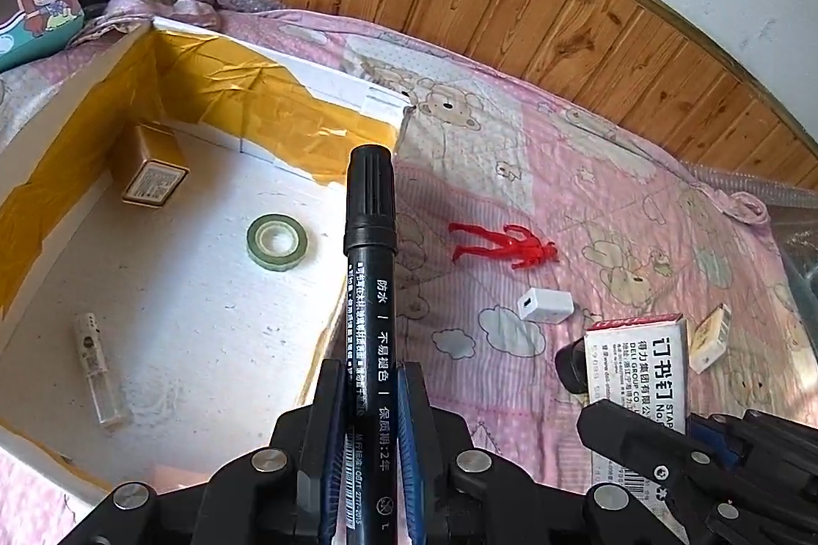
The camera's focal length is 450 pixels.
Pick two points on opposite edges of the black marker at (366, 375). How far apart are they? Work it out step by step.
True span ≈ 1.2 cm
Opposite edges: (348, 375), (395, 375)
Span in pixels = 395 − 348 = 47 px
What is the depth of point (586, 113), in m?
0.607
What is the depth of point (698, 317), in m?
0.471
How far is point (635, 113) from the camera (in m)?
0.595
